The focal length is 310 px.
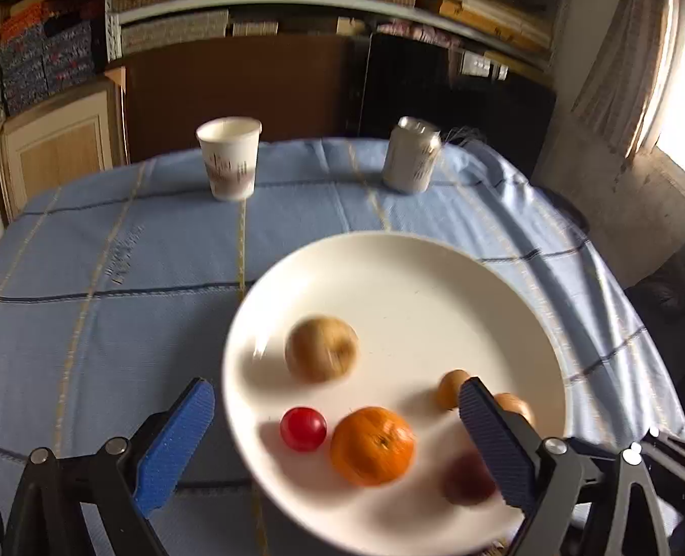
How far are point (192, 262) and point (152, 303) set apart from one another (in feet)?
0.185

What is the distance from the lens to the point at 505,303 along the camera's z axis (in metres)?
0.254

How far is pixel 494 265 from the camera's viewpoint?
0.329 m

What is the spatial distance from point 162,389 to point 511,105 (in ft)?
4.936

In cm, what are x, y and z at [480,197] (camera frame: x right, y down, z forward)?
(21.1, -12.6, 43.4)

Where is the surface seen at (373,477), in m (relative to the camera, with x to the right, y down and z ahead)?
(0.017, 0.104, 0.138)

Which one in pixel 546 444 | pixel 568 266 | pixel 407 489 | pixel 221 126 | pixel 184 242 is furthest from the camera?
pixel 568 266

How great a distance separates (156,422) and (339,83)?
1.178 m

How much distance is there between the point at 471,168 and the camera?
487 millimetres

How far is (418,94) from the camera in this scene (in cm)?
99.8

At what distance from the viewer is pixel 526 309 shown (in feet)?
0.796

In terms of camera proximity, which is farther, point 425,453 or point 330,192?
point 330,192

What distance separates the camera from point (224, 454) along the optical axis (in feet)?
0.539

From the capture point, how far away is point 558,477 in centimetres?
4.9

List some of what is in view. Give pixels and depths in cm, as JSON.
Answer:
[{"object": "drink can", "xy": [411, 155], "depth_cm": 35.9}, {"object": "white plate", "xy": [442, 277], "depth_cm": 27.8}, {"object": "paper cup", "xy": [230, 158], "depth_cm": 30.0}, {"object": "tan round fruit", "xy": [321, 349], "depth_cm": 17.6}, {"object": "cherry tomato", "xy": [303, 429], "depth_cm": 15.8}]

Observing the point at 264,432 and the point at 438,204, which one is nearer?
the point at 264,432

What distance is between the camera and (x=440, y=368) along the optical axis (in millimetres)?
225

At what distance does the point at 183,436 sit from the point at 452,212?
0.391m
